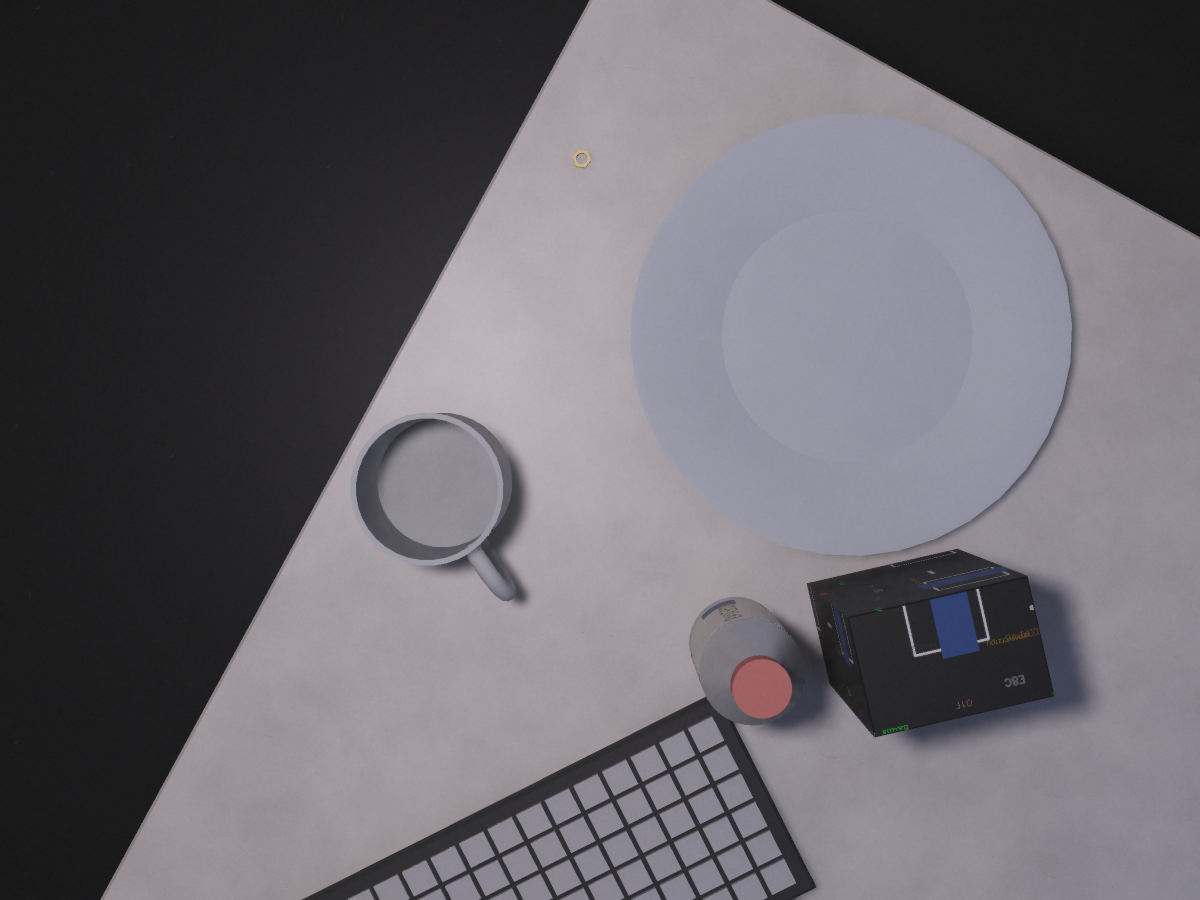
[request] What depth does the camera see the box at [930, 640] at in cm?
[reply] Approximately 79.7 centimeters.
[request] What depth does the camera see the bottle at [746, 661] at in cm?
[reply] Approximately 80.4 centimeters.
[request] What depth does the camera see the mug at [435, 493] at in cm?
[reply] Approximately 95.1 centimeters.
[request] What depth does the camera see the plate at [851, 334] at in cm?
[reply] Approximately 94.8 centimeters.
